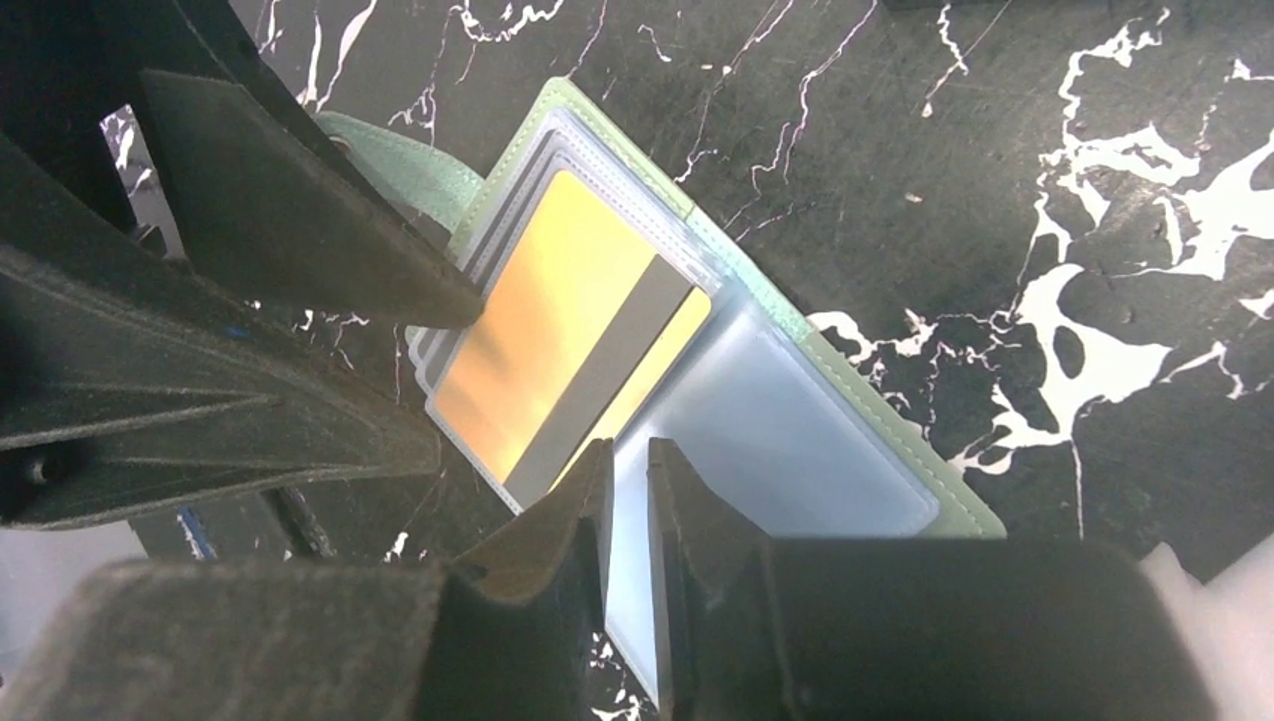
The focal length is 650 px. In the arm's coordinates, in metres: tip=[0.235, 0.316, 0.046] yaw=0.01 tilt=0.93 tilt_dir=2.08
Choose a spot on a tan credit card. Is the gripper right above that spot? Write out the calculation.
Tan credit card: pixel (577, 338)
Going straight down, the gripper lands at: (641, 432)
Offset right in the picture ≈ -0.018 m
Offset up in the picture ≈ 0.023 m
Picture right, in the arm's axes = (cos(yaw), sin(yaw)) = (cos(0.01), sin(0.01)) = (1.000, 0.010)
Picture up, in the arm's axes = (-sin(yaw), cos(yaw)) = (-0.010, 1.000)
Move = offset right × picture right + offset up × picture up = -0.018 × (1.000, 0.010) + 0.023 × (-0.010, 1.000) = (-0.018, 0.023) m
Target = tip + move = (0.235, 0.316) + (-0.018, 0.023) = (0.217, 0.339) m
Length of the move = √((-0.018)² + 0.023²) = 0.029 m
Lined up (within 0.02 m)? 0.029 ≥ 0.02, so no
